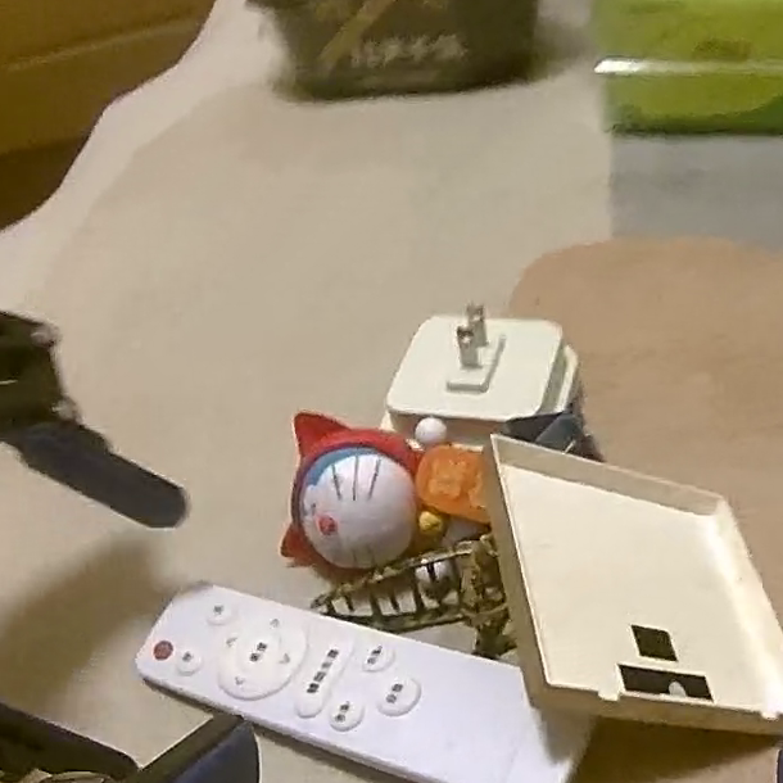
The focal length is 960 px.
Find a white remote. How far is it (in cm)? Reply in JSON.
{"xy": [356, 697], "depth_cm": 25.6}
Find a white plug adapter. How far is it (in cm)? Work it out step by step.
Location: (479, 376)
Opposite edges: (400, 362), (580, 386)
Apparent size = √((580 − 400)² + (386 − 362)²) = 182 px
True size ≈ 6.5 cm
Distance = focal length × true size / apparent size = 960 × 6.5 / 182 = 34.3 cm
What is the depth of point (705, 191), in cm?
46.2
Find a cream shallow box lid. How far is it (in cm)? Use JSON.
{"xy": [636, 602], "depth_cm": 25.4}
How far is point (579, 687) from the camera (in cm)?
21.7
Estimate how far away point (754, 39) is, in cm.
45.9
